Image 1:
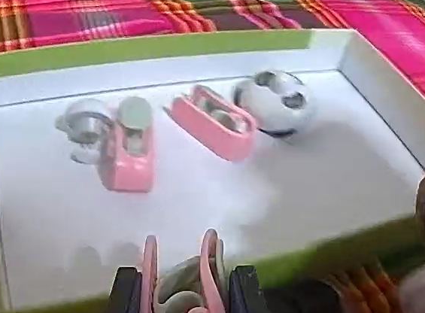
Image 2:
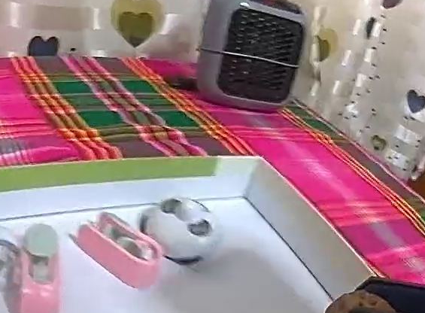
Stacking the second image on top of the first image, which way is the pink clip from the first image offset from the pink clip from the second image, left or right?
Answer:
right
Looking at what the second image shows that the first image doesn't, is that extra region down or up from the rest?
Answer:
up
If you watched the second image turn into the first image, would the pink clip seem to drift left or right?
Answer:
right
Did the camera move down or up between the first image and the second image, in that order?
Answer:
up
